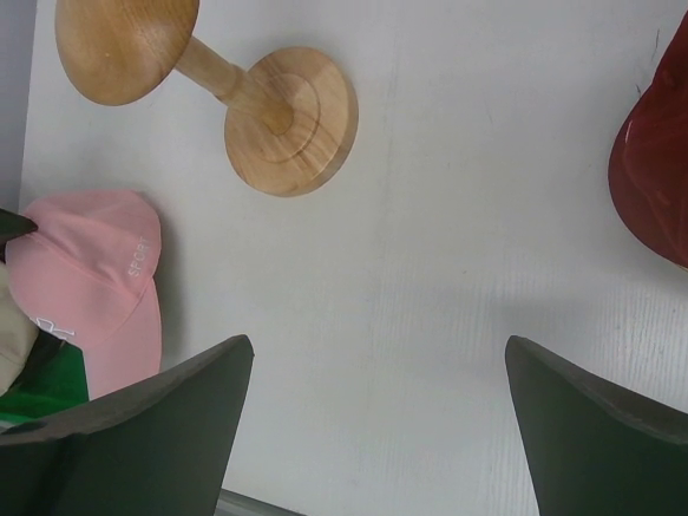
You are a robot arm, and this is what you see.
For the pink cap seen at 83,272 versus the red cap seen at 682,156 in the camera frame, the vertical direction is down.
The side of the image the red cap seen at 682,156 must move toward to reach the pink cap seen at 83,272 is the left.
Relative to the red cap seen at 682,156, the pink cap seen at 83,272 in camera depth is farther.
